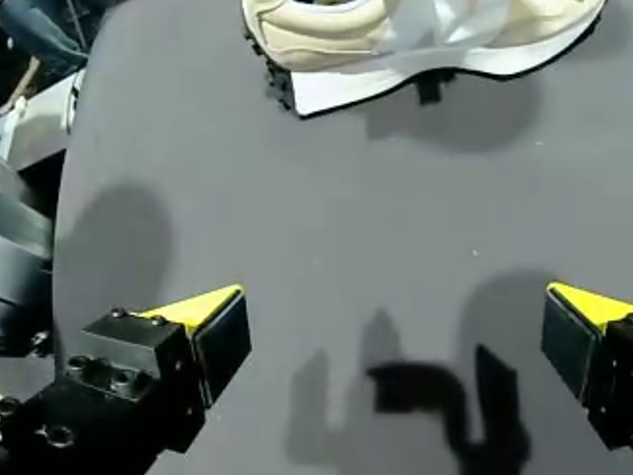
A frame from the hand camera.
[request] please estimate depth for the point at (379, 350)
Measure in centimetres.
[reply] 23.8
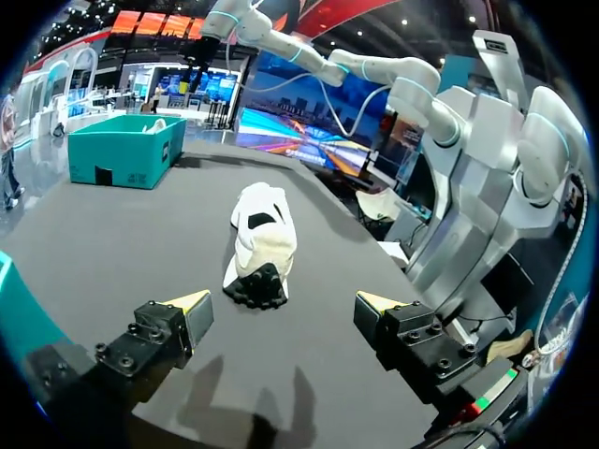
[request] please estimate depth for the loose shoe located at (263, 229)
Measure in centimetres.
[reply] 20.8
